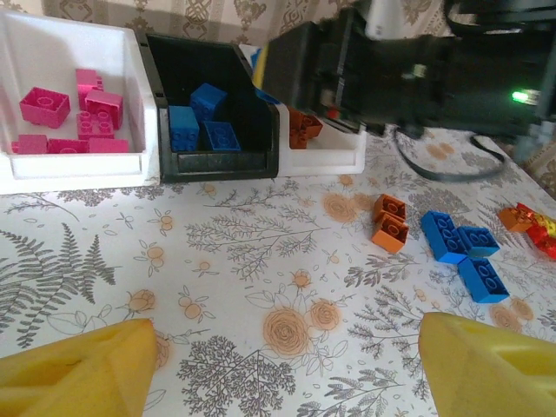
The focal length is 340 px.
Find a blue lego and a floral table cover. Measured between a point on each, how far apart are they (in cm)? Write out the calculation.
Blue lego: pixel (481, 280), depth ≈ 36.6 cm
Floral table cover: pixel (282, 316), depth ≈ 28.7 cm
Offset across the image ≈ 21.8 cm
Depth offset = 36.6 - 28.7 = 7.9 cm
Distance = √(offset across the image² + depth offset²) = √(21.8² + 7.9²) = 23.2 cm
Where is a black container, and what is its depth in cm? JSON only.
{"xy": [180, 64], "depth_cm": 39.9}
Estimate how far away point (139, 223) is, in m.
0.30
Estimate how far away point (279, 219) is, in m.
0.36
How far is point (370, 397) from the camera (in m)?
0.27
